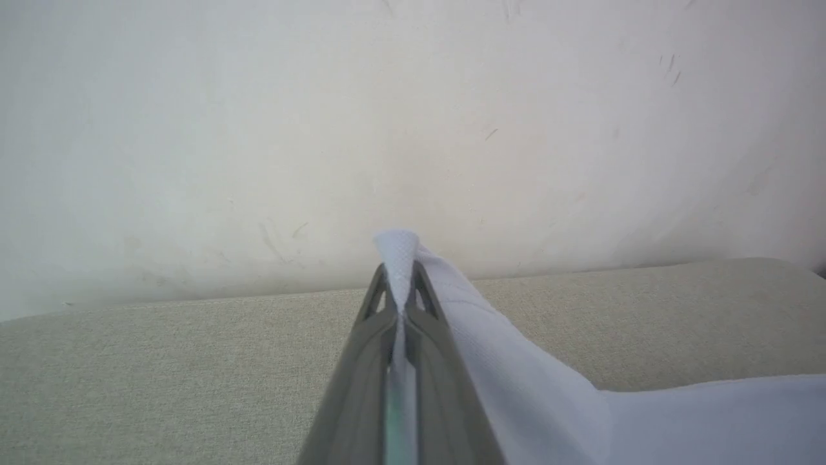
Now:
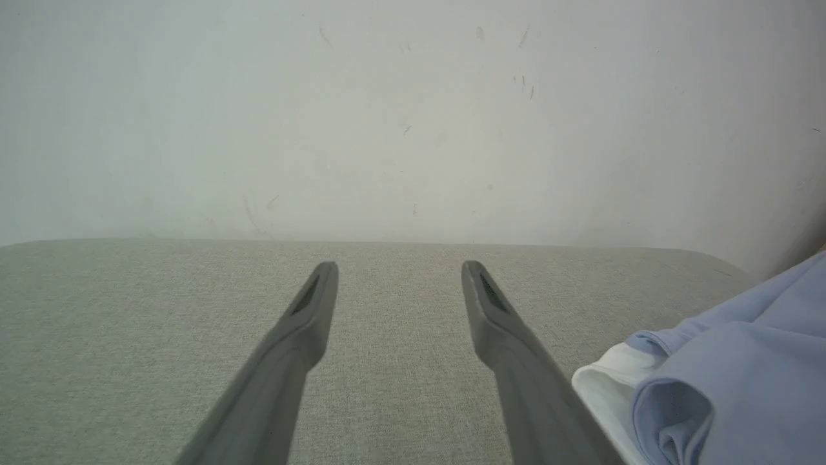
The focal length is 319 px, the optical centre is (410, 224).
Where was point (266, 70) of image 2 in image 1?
[304, 55]
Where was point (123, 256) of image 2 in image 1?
[137, 363]
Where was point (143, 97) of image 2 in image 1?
[117, 98]
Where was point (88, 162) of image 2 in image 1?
[62, 181]
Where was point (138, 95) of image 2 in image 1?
[108, 95]
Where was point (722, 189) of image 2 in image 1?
out of view
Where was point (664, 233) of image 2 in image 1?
[765, 245]
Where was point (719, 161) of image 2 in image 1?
out of view
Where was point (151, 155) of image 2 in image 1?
[145, 171]
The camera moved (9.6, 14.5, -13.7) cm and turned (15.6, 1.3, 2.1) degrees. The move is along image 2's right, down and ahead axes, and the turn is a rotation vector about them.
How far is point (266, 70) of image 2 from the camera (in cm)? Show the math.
In image 1: (304, 55)
Lens distortion: small
Corrected for the turn = (304, 55) rotated by (-15.6, -1.3, -2.1) degrees = (302, 157)
Shift in y = 157 - 70 = 87 px
Pixels from centre = 157 - 224 = -67 px
Depth = (focal length * move down - pixels from centre * move ahead) / shift = (319 * 14.5 - (-67) * (-13.7)) / 87 = (4625.5 - 917.9) / 87 = 3707.6 / 87 = 42.6 cm
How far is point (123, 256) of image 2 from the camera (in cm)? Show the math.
In image 1: (137, 363)
Lens distortion: too large to triangulate
Estimated depth: about 33.7 cm
